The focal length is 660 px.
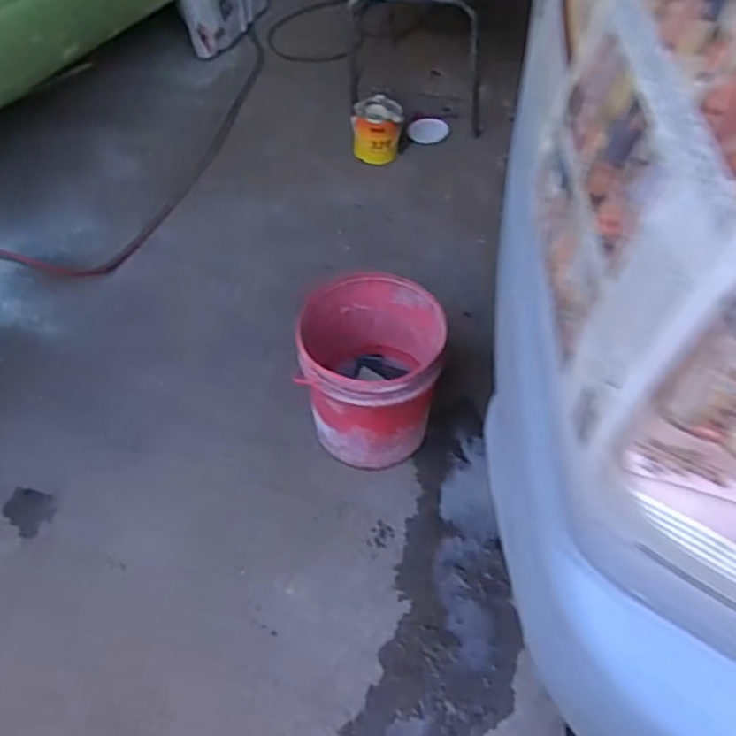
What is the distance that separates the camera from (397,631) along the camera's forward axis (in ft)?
4.45

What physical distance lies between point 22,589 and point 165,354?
65.6 cm

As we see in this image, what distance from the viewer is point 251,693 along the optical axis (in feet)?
4.20

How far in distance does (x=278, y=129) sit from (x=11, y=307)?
1.21 metres

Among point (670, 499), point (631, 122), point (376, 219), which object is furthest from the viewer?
point (376, 219)

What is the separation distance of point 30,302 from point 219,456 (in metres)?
0.90

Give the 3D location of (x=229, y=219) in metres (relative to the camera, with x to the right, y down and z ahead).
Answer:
(-0.447, -0.478, 2.142)

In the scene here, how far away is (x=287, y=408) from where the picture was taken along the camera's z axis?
1646 mm

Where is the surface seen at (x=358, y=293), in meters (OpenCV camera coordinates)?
(-0.022, -0.175, 1.556)

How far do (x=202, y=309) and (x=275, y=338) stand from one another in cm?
23.9

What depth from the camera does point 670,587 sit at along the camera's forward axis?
0.36m

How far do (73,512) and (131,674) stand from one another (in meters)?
0.41

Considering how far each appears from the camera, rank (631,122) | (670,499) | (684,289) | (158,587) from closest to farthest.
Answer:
(684,289)
(670,499)
(631,122)
(158,587)

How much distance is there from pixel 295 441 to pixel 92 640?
0.60 meters

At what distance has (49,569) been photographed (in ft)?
4.73

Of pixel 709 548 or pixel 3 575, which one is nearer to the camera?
pixel 709 548

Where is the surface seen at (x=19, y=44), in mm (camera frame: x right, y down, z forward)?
(-1004, -930, 1909)

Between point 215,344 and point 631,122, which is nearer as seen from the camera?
point 631,122

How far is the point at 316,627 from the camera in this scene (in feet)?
4.48

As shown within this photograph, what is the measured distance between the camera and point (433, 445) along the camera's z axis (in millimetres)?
1639

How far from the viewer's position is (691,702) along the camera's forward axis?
41.2 cm

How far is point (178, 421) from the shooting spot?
164.5 cm

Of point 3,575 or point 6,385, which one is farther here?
point 6,385
